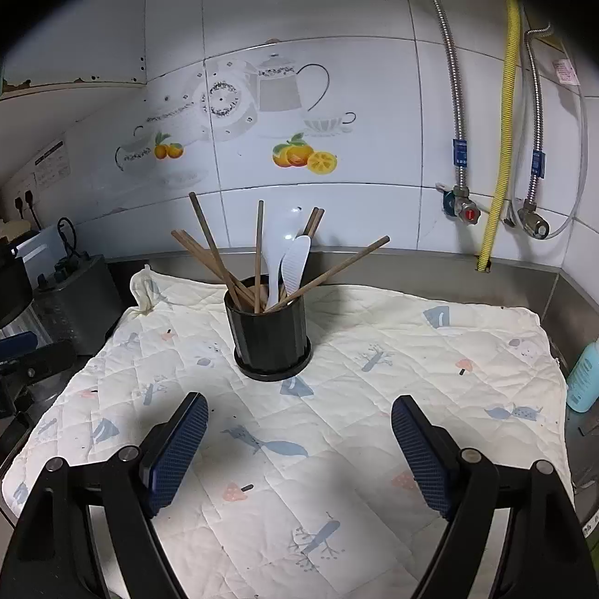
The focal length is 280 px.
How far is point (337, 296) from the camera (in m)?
0.47
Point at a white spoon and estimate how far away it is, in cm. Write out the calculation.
Position in the image: (295, 258)
Opposite edges: (286, 293), (301, 235)
Size in the image = sqrt((301 - 286)**2 + (293 - 235)**2) = 60 px
Physical size ~ 7.7 cm
Depth = focal length * physical size / size in the image = 280 * 7.7 / 60 = 35.9 cm
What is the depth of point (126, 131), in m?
0.38
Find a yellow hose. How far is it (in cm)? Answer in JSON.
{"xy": [487, 244], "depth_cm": 38.0}
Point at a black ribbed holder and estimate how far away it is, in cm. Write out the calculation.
Position in the image: (272, 344)
Opposite edges: (233, 339), (305, 327)
Size in the image = sqrt((305 - 233)**2 + (339 - 327)**2) = 73 px
Physical size ~ 9.5 cm
Depth = focal length * physical size / size in the image = 280 * 9.5 / 73 = 36.4 cm
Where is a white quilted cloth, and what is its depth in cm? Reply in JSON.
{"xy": [333, 516], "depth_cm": 22.1}
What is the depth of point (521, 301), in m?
0.41
